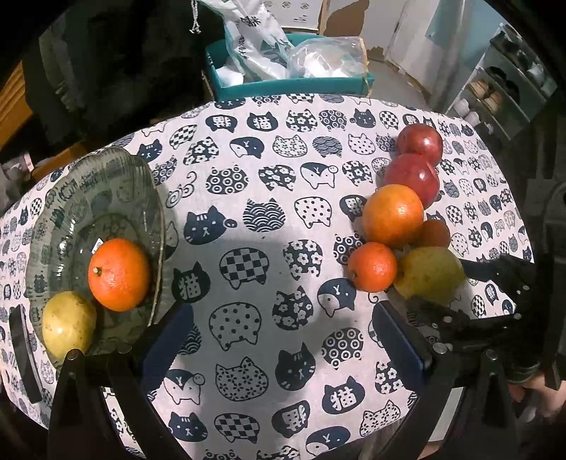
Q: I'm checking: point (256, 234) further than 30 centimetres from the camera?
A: No
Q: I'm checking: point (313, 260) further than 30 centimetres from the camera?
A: No
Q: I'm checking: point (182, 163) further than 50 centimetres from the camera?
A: No
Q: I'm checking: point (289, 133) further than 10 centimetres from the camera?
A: Yes
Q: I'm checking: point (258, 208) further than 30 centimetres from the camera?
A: No
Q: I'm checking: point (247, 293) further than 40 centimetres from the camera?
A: No
